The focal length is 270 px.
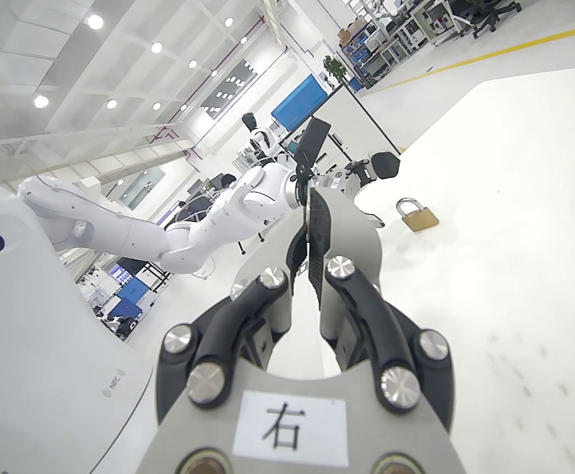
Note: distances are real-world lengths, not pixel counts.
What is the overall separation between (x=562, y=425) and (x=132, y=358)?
48.5 cm

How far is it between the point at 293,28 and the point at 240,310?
6.728 meters

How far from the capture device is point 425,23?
3.595m

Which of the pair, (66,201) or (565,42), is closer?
(66,201)

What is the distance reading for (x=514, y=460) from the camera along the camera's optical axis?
0.172 metres

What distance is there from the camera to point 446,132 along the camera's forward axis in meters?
0.529

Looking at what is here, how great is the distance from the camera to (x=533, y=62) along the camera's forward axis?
1642 millimetres

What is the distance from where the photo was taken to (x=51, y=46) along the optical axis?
2.882 m

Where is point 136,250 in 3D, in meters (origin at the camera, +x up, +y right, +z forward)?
(-0.030, -0.331, 0.603)

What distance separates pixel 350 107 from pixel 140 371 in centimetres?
203.9

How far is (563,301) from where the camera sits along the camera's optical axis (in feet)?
0.667

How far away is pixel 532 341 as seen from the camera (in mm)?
206

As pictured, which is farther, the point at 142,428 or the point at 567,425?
the point at 142,428

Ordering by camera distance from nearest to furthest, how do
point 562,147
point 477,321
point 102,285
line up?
point 477,321
point 562,147
point 102,285

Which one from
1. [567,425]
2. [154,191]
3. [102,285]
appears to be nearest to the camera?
[567,425]

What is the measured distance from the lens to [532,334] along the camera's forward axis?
0.687ft

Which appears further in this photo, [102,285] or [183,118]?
[183,118]

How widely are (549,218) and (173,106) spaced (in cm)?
684.7

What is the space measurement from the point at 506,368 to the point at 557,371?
0.115 ft

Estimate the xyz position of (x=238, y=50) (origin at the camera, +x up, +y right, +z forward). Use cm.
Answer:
(410.9, -102.5, 532.1)

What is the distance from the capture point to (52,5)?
249.3 cm

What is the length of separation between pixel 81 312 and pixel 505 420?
50.3cm

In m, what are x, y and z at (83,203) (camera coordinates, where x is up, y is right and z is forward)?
(0.064, -0.398, 0.513)
